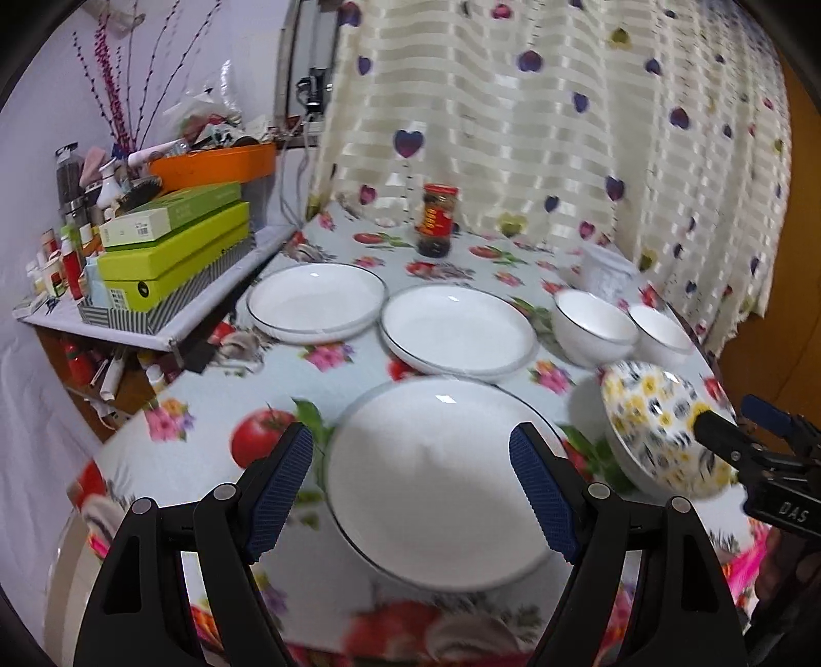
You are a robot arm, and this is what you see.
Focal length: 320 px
### From where this photo was taken, how far away is the jar? Answer in millimetres.
536 mm.

### I'm wondering how far the bench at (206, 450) is from the jar at (435, 221). Answer in millimetres.
497 mm.

### What's the z-distance of the bench from the camera? Answer in millimetres.
212 mm.

### Width across the jar, please. Answer in millimetres.
59 mm.

